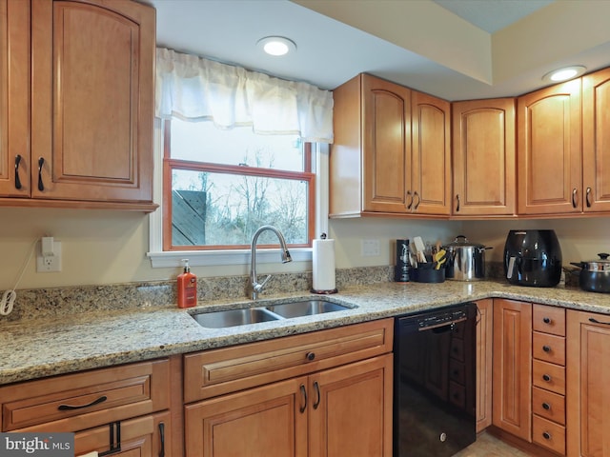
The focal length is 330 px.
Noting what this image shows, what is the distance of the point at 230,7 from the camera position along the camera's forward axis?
1.33 m

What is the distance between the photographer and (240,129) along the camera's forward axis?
1924 millimetres

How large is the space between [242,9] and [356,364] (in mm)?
1560

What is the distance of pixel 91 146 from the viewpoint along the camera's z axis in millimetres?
1225

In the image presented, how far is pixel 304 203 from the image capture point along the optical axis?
7.04 feet

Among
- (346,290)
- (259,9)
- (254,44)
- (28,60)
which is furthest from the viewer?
(346,290)

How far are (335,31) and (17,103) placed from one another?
4.10 feet

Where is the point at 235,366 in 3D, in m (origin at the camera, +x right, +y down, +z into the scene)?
(-0.25, 0.49, 1.18)

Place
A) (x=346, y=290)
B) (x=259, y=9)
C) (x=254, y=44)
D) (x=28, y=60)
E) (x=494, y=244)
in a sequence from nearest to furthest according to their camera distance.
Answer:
(x=28, y=60) < (x=259, y=9) < (x=254, y=44) < (x=346, y=290) < (x=494, y=244)

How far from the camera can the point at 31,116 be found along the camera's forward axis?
113cm

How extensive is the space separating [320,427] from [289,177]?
135cm

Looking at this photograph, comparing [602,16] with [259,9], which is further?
[602,16]

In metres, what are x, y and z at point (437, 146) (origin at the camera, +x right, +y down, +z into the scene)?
(0.88, -0.55, 2.23)

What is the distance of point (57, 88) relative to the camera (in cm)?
117

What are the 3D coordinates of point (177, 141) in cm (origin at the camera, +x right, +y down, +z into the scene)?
(-67, -46, 176)

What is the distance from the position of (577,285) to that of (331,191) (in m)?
1.71

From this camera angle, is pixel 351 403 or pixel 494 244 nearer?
pixel 351 403

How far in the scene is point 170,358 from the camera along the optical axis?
1.09 meters

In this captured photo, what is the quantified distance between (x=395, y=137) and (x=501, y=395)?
165 centimetres

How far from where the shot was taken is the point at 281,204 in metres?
2.06

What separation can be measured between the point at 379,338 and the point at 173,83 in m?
1.57

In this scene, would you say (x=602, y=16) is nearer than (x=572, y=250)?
Yes

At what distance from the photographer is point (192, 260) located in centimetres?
171
